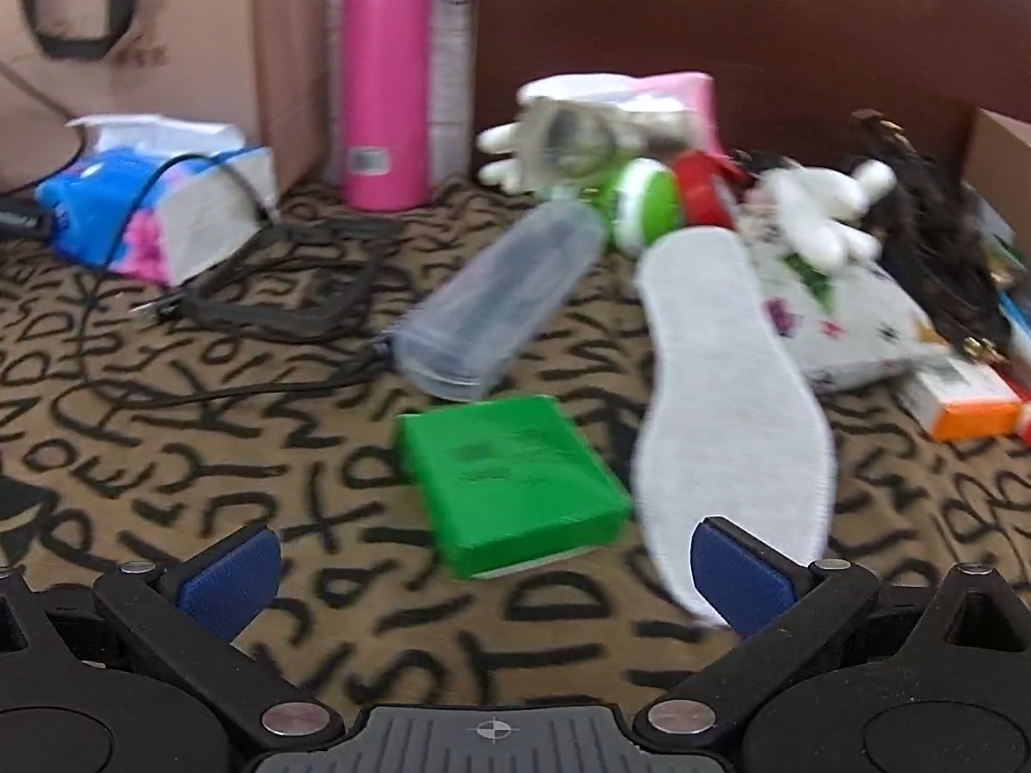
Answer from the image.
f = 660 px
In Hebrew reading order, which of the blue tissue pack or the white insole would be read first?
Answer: The white insole
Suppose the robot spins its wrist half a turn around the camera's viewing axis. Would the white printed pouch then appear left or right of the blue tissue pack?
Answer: Left
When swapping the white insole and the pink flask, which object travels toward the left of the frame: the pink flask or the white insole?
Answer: The white insole
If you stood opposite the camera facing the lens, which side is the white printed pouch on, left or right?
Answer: Left
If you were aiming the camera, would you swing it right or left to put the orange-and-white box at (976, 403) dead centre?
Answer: Right
